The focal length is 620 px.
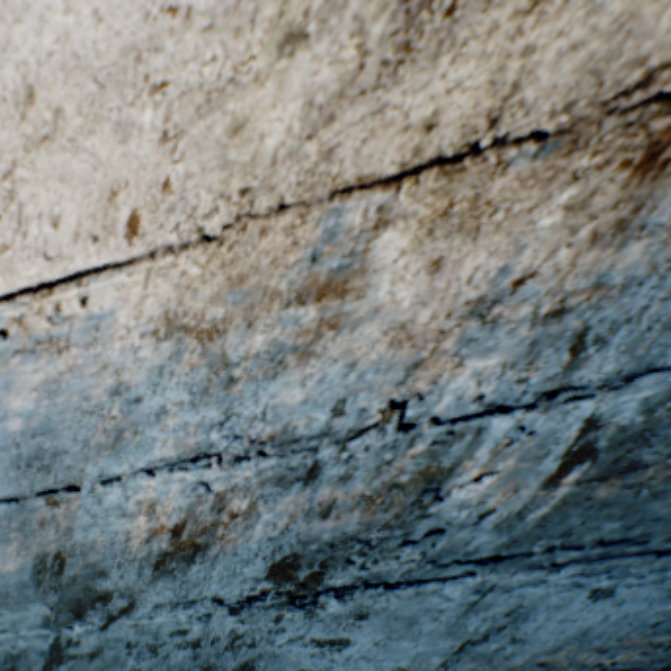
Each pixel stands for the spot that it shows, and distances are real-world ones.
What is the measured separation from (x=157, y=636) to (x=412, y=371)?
610 mm

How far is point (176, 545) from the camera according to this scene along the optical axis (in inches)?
32.0

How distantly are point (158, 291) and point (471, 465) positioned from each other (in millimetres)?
407

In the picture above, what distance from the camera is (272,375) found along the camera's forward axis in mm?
680

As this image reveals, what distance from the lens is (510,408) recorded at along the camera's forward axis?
2.34 feet

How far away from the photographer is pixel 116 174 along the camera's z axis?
1.84ft

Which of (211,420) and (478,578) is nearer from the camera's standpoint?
(211,420)

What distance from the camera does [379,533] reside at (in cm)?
81

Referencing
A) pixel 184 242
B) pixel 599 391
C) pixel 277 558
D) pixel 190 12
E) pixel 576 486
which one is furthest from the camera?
pixel 277 558

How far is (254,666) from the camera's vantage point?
3.14ft

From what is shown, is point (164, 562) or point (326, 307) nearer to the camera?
point (326, 307)

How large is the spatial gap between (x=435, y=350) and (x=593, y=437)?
21 centimetres

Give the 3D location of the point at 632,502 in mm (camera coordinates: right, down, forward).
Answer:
(334, 197, 786)

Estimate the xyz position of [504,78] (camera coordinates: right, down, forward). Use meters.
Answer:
(0.13, -0.20, 0.55)

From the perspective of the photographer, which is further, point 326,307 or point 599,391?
point 599,391

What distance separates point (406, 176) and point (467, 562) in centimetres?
52

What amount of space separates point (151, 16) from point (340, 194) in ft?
0.70

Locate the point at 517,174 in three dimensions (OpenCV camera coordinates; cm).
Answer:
(15, -13, 59)

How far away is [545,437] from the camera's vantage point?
2.41 feet

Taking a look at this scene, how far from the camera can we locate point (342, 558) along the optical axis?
830 millimetres

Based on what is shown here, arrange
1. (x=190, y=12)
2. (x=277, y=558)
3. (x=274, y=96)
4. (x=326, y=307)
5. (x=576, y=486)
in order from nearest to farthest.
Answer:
(x=190, y=12) → (x=274, y=96) → (x=326, y=307) → (x=576, y=486) → (x=277, y=558)

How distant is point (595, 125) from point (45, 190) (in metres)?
0.48

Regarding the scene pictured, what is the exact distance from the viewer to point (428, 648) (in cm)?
93
